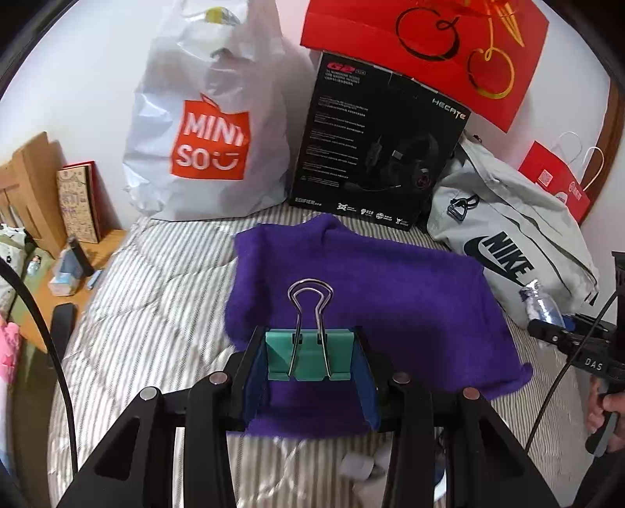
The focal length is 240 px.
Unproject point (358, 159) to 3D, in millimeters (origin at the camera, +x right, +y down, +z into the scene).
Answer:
(65, -149, 292)

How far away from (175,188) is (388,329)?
29.0cm

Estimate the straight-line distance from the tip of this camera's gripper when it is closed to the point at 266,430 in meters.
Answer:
0.085

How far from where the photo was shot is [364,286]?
0.277m

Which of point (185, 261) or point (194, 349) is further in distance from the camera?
point (185, 261)

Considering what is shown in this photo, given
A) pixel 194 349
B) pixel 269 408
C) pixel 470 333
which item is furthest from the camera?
pixel 470 333

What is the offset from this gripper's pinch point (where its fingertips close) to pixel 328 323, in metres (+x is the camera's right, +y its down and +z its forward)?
(0.020, 0.018, 0.105)

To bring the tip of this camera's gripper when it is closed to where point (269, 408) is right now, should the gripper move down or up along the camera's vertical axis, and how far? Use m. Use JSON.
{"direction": "down", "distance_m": 0.078}

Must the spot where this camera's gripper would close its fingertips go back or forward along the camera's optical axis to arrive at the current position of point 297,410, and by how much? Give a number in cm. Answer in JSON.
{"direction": "forward", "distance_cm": 4.5}

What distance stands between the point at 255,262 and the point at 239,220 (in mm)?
113

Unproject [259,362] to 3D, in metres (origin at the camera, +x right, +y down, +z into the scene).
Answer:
(-0.020, 0.037, 0.091)

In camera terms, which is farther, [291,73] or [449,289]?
[449,289]

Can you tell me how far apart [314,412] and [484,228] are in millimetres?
344

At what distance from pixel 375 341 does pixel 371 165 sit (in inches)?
8.94

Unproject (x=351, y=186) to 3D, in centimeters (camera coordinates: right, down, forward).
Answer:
(6.1, -12.2, 32.6)

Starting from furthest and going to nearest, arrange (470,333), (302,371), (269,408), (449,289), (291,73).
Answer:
(449,289)
(470,333)
(291,73)
(269,408)
(302,371)

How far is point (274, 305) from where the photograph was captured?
236 millimetres

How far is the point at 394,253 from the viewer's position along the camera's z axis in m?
0.295

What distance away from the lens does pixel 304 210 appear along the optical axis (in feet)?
1.177

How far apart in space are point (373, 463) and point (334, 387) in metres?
0.084

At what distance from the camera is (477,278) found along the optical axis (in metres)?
0.297

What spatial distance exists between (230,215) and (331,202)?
0.149 meters

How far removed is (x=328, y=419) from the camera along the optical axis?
0.568ft

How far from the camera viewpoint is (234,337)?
17.0 cm

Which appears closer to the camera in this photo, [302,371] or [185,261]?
[302,371]

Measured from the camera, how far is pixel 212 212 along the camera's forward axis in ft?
0.937

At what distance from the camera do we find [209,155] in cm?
20.7
